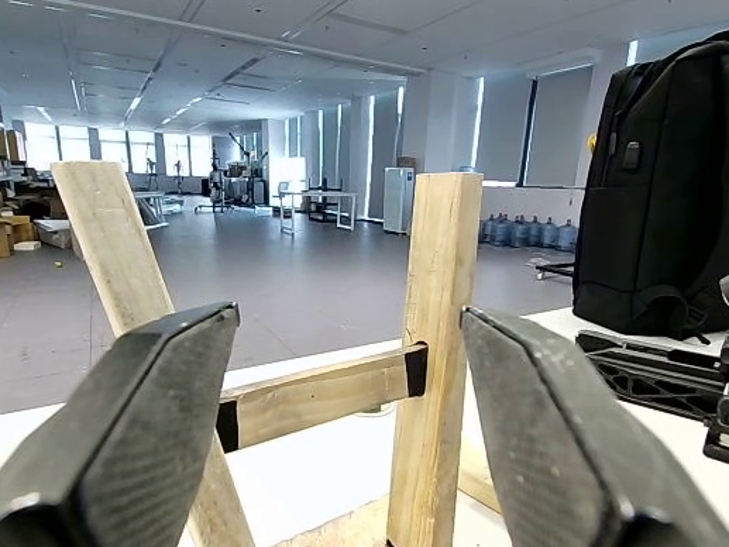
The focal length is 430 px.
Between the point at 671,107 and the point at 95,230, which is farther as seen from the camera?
the point at 671,107

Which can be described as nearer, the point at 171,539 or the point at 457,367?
the point at 171,539

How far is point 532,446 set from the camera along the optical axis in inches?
2.52

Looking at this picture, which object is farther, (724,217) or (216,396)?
(724,217)

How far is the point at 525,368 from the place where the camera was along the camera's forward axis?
0.224 feet

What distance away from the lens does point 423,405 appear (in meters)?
0.22

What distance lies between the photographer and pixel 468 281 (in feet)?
0.74

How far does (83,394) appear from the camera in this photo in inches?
2.36

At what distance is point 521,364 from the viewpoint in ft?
0.23

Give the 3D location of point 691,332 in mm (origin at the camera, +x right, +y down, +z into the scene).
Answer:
(490, 88, 644)

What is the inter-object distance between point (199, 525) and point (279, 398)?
5.4 cm

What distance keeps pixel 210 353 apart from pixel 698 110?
0.74 metres

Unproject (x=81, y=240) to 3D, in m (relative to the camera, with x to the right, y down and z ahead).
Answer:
(-0.090, -0.010, 0.135)

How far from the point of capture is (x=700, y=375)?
222 mm

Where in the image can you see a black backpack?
[677,175]

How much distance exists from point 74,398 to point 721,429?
0.27 metres

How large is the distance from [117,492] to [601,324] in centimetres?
77.6

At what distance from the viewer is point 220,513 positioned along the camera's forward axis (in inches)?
6.09
